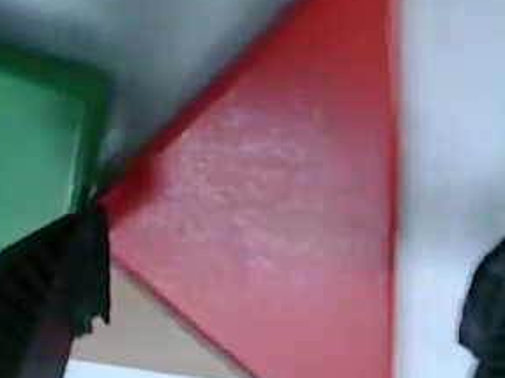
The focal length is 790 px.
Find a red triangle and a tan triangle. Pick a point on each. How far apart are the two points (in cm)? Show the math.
Red triangle: at (253, 214), depth: about 13.5 cm
Tan triangle: at (147, 338), depth: about 15.4 cm
Gap across the image: about 3.2 cm
Depth gap = 15.4 - 13.5 = 1.9 cm
Straight-line distance = sqrt(gap across the image^2 + depth gap^2) = sqrt(3.2^2 + 1.9^2) = 3.7 cm
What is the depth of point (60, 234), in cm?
11.9
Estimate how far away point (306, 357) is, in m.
0.14
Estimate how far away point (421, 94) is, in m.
0.12
